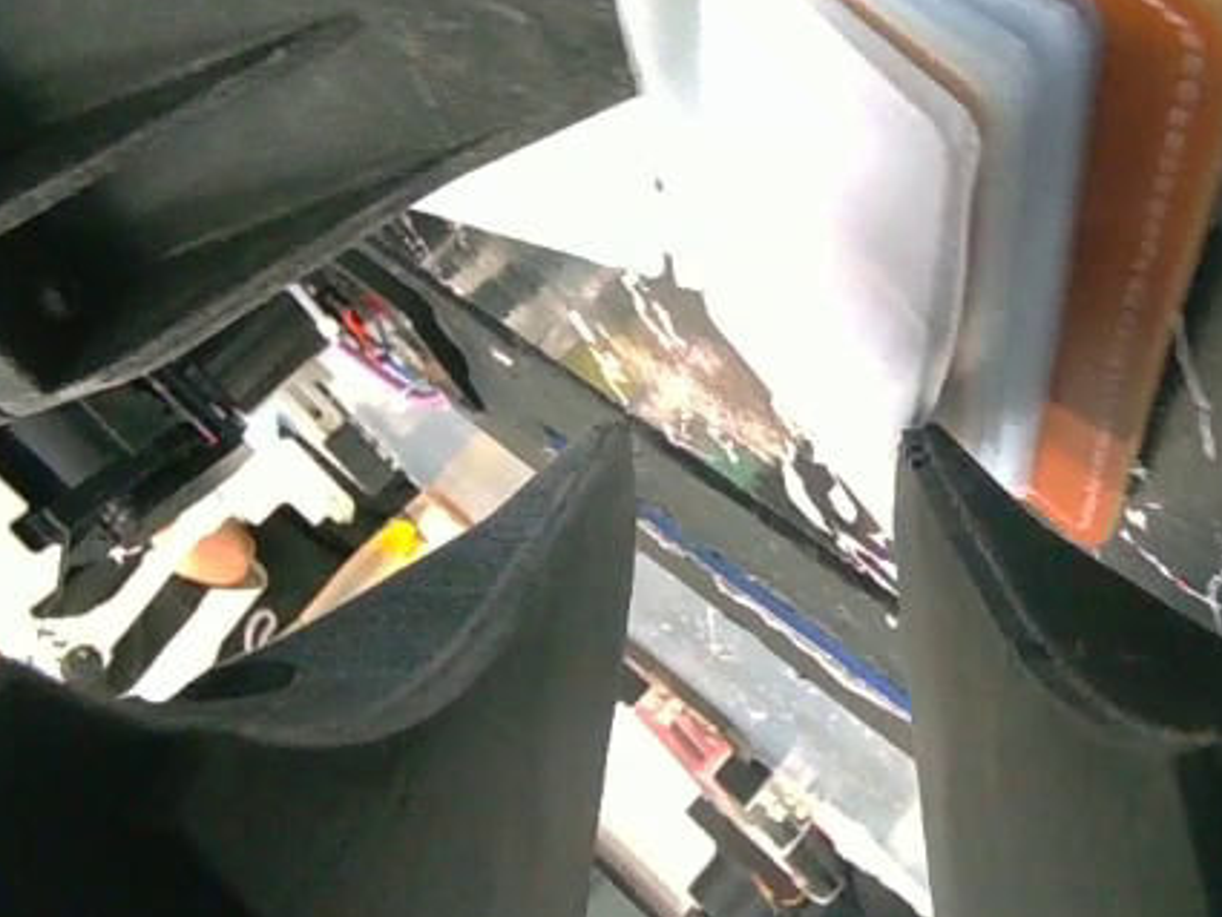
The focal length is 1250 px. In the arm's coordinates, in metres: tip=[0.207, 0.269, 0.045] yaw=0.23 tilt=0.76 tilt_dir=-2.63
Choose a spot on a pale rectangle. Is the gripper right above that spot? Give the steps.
Pale rectangle: at (820, 191)
Where the gripper would land: (846, 347)
Gap right in the image ~ -0.008 m
Gap up in the image ~ 0.024 m
Image right, in the arm's axes = (cos(yaw), sin(yaw)) = (cos(0.23), sin(0.23)) = (0.974, 0.228)
Image up, in the arm's axes = (-sin(yaw), cos(yaw)) = (-0.228, 0.974)
Move = gap right * image right + gap up * image up = -0.008 * (0.974, 0.228) + 0.024 * (-0.228, 0.974) = (-0.013, 0.022) m
Goal = tip + move = (0.207, 0.269) + (-0.013, 0.022) = (0.194, 0.291) m
Distance to move = sqrt((-0.013)**2 + 0.022**2) = 0.026 m
Lined up (within 0.02 m)? 0.026 >= 0.02, so no
